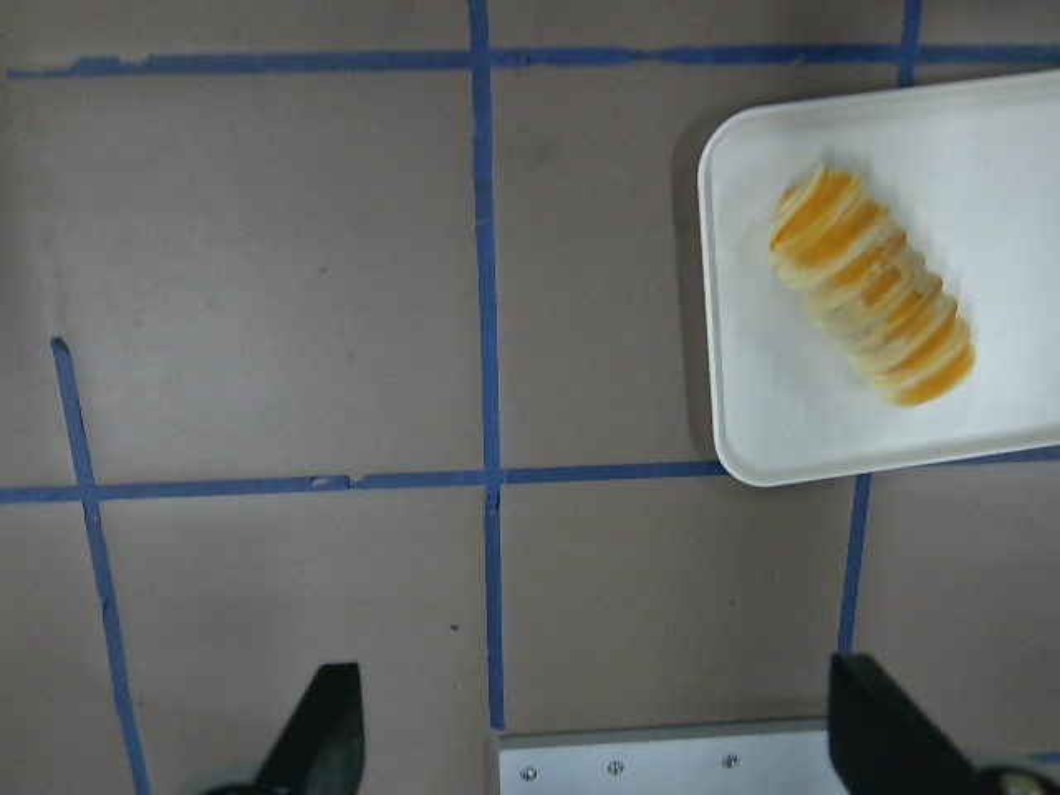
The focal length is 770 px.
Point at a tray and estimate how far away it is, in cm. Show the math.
Pixel: (994, 184)
Edge pixels: (873, 92), (903, 465)
Size in the image = sqrt((903 - 873)^2 + (465 - 92)^2) = 374 px
Real size ≈ 22.7 cm
Depth = focal length * real size / size in the image = 770 * 22.7 / 374 = 46.7 cm
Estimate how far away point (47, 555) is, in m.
0.48
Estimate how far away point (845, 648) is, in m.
0.53
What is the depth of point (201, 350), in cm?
44.8
